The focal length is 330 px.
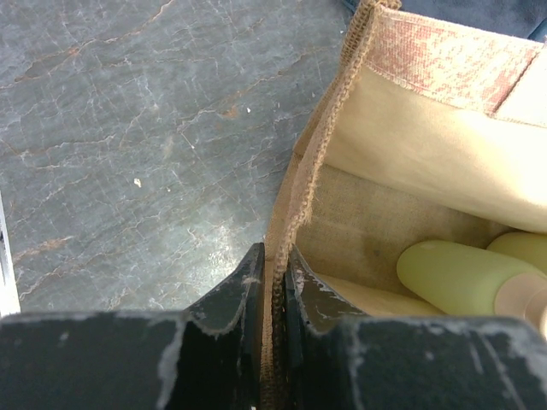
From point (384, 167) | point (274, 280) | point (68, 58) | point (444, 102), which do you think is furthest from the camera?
point (68, 58)

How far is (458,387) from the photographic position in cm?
2.9

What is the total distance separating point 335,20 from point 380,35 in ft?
0.93

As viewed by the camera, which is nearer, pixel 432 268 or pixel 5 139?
pixel 432 268

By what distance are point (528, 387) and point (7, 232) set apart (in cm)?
45.8

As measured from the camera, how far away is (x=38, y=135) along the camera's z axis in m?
0.36

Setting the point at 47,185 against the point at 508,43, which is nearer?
the point at 508,43

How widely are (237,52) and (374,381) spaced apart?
38.2cm

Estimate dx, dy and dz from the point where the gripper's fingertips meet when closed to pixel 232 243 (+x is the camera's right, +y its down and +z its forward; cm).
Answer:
(-4.8, 2.3, 21.7)

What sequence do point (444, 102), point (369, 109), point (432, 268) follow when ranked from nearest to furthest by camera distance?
point (444, 102) < point (369, 109) < point (432, 268)

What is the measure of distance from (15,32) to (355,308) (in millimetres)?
457

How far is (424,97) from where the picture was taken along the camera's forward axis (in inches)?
5.50

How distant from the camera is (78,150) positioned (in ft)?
1.18

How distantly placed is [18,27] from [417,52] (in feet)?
1.40

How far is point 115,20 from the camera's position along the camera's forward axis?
357mm

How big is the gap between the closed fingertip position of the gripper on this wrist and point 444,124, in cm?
9.8

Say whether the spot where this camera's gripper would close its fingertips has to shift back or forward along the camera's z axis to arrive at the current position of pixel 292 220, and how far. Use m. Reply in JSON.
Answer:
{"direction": "back", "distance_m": 0.033}

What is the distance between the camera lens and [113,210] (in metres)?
0.36

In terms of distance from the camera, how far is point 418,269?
331mm

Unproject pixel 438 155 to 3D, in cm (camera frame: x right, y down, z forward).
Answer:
(9.2, -2.9, 19.2)

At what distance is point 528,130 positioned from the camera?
14.6 cm

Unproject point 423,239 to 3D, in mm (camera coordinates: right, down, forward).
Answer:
(161, 39, 370)

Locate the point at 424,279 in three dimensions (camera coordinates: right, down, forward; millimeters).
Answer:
(140, 73, 319)

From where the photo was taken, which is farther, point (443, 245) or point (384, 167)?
point (443, 245)

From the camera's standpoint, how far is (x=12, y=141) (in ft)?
1.17

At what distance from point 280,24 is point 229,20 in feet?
0.18

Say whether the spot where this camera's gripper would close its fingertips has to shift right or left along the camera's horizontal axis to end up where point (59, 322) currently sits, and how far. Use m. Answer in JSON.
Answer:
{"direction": "left", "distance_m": 0.020}
